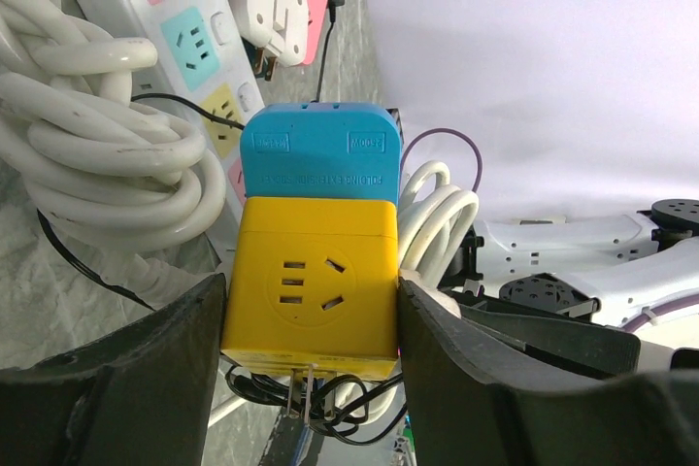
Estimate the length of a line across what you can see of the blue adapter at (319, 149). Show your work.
Physical span ≈ 6.4 cm
Opposite edges: (240, 146), (400, 154)
Span in pixels = √((400 - 240)² + (154 - 146)²) = 160 px
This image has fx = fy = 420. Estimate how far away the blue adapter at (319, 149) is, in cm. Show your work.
Distance = focal length · physical span / span in pixels = 420 · 6.4 / 160 = 16.8 cm
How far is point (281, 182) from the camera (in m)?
0.171
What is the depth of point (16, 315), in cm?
17.0
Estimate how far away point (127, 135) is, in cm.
11.1
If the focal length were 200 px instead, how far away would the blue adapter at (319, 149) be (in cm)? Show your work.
Distance = focal length · physical span / span in pixels = 200 · 6.4 / 160 = 8.0 cm
